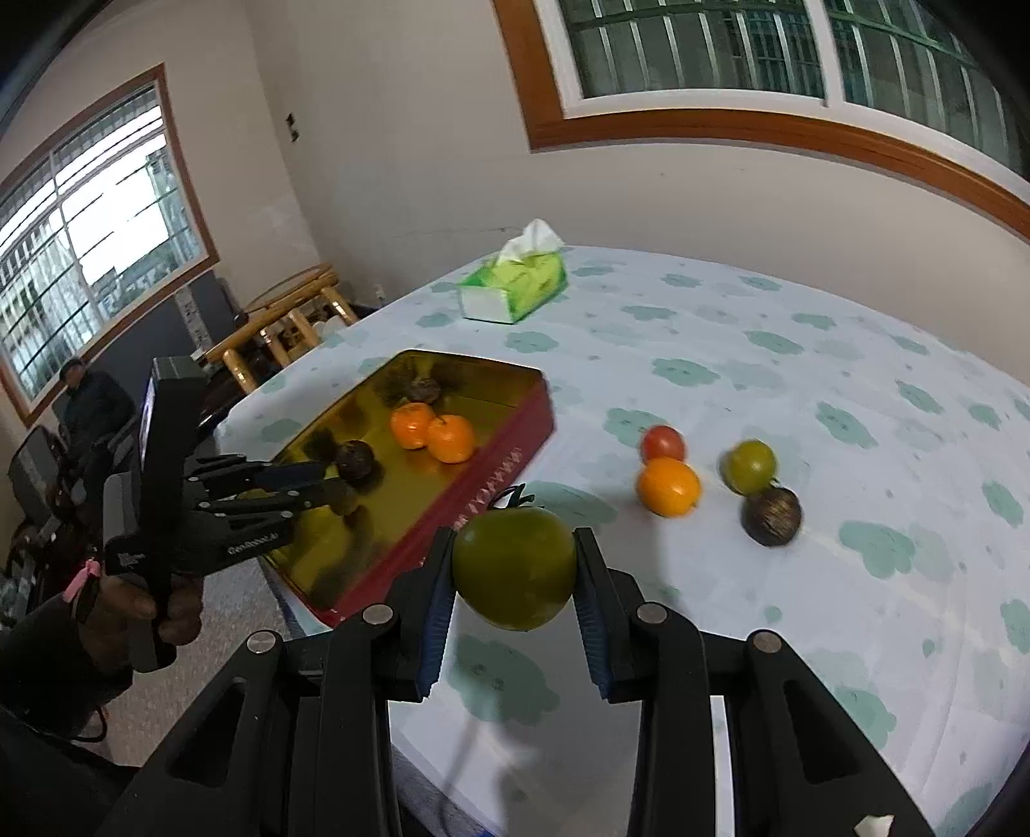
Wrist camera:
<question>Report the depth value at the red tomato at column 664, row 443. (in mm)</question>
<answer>250</answer>
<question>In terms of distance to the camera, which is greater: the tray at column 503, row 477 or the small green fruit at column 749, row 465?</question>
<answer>tray</answer>
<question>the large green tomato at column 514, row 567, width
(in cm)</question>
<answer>3.6</answer>
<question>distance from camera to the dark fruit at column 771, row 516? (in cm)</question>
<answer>19.4</answer>
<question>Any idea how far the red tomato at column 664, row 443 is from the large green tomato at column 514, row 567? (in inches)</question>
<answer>7.3</answer>
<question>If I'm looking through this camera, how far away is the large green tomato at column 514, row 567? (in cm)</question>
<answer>9.8</answer>
